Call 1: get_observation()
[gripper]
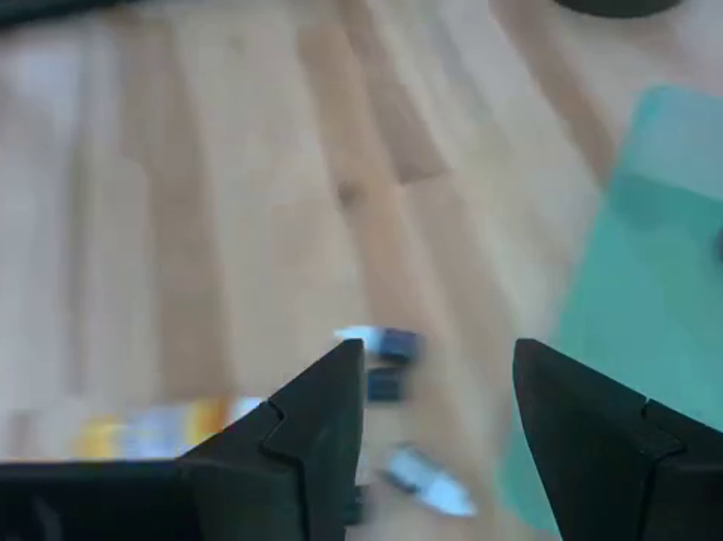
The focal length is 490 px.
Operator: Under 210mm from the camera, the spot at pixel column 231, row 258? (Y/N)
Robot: N
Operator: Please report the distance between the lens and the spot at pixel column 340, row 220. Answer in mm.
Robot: 337mm
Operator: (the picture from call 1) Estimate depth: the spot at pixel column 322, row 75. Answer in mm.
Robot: 404mm
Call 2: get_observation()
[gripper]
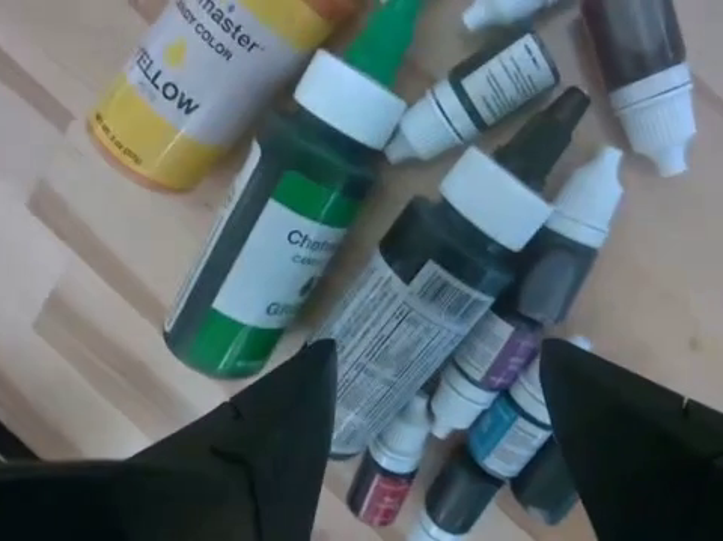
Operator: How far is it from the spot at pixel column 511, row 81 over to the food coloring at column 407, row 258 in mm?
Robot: 51mm
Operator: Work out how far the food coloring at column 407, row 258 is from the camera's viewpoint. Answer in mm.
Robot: 122mm
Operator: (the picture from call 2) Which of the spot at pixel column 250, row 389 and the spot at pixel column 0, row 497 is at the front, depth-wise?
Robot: the spot at pixel column 0, row 497
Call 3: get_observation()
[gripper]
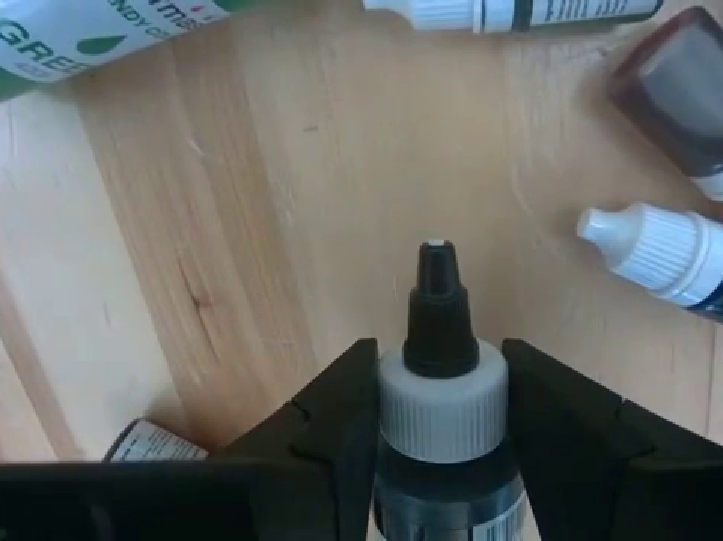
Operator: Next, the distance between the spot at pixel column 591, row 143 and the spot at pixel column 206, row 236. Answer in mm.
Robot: 86mm
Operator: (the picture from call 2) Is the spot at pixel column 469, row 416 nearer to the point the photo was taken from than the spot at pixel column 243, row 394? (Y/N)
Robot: N
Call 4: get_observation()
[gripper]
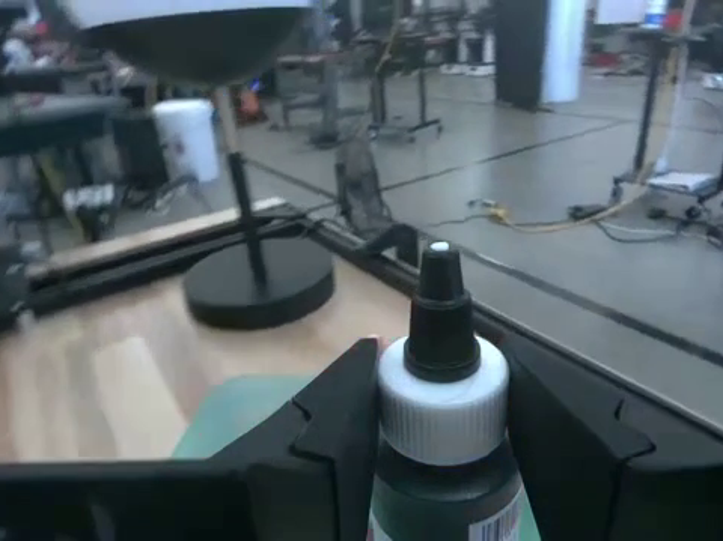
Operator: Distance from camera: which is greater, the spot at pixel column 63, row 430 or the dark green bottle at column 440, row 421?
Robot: the spot at pixel column 63, row 430
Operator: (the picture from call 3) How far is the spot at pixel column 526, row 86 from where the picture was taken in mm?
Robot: 94mm
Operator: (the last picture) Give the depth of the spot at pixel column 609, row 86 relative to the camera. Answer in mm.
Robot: 4823mm
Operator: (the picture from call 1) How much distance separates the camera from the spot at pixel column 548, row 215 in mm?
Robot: 319mm
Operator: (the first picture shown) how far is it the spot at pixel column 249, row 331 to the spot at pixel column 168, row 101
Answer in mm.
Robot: 223mm
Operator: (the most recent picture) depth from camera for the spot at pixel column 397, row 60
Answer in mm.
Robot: 5145mm
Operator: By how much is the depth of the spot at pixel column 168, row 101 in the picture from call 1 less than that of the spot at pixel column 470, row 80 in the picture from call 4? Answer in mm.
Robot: 4901mm
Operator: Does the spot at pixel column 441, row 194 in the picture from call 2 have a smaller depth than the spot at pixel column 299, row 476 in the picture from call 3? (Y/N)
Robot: N
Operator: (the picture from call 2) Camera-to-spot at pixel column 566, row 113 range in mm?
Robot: 115mm
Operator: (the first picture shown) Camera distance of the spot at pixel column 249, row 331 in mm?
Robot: 307mm
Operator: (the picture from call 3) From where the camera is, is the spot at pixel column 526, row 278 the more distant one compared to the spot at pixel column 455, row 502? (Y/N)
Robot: Y
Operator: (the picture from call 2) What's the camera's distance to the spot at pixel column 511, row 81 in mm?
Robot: 119mm
